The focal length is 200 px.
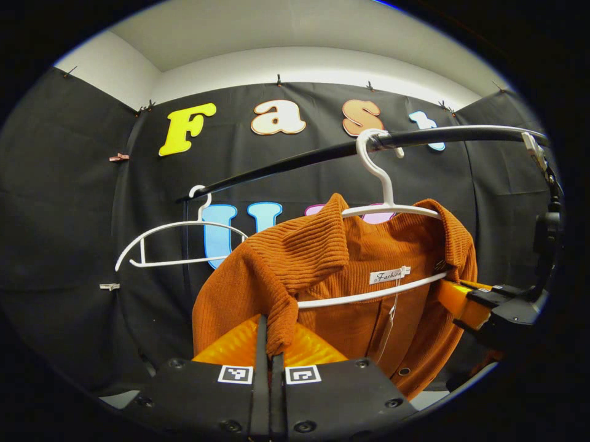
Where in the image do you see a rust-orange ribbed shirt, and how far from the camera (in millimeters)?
(319,270), 133 millimeters

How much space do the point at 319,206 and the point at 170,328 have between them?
944mm

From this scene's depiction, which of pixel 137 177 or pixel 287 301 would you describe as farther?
pixel 137 177

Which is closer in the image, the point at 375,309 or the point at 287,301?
the point at 287,301

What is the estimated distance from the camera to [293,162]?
0.834 ft

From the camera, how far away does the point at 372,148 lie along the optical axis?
0.610 ft

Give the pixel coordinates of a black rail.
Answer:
(429, 135)

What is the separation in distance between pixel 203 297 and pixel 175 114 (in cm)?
112.0

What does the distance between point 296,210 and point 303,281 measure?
62.6 centimetres

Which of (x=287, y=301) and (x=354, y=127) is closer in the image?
(x=287, y=301)

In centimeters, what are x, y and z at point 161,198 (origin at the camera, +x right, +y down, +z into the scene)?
(-59.7, -12.0, 73.1)

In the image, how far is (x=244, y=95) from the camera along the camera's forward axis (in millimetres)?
810

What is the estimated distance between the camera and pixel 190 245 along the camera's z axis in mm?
713

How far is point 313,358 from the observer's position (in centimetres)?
7.8

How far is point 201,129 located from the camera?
773mm

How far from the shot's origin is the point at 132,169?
0.72 metres

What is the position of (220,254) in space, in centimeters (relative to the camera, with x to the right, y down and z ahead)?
(-28.4, 14.8, 70.9)

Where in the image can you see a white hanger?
(388, 190)

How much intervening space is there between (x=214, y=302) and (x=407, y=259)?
22.4cm

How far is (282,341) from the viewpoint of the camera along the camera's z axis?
9.0 centimetres
